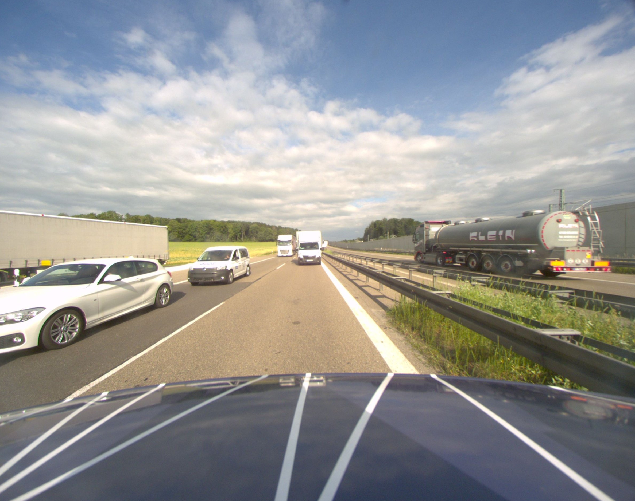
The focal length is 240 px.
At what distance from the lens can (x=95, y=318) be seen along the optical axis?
4411mm

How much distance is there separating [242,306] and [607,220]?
13275 millimetres

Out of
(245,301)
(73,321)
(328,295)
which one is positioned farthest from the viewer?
(328,295)

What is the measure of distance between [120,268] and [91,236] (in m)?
16.0

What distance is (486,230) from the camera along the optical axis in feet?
48.9

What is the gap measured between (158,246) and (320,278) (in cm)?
1746

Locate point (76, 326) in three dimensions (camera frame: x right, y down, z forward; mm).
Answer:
(-4212, 1318, 4058)

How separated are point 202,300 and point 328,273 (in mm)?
8219

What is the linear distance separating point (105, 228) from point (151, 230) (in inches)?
151

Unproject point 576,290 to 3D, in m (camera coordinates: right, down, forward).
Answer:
(9.74, 1.50, 9.57)

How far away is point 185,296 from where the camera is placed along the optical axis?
867 centimetres

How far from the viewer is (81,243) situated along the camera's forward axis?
15912 mm

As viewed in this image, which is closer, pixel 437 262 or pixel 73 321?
pixel 73 321

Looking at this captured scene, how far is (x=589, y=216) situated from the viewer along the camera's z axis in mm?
9691

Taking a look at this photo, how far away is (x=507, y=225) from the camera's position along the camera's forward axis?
1359cm

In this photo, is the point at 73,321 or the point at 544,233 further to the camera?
the point at 544,233

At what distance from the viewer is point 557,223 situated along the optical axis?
35.3ft

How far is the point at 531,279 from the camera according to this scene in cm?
1245

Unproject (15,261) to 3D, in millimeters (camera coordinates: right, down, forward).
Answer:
(-16772, 615, 12808)

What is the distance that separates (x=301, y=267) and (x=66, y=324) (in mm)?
16954

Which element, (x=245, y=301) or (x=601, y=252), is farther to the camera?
(x=601, y=252)

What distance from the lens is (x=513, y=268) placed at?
12602mm

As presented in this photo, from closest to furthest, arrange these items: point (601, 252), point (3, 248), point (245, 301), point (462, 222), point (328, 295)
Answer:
1. point (245, 301)
2. point (328, 295)
3. point (601, 252)
4. point (3, 248)
5. point (462, 222)
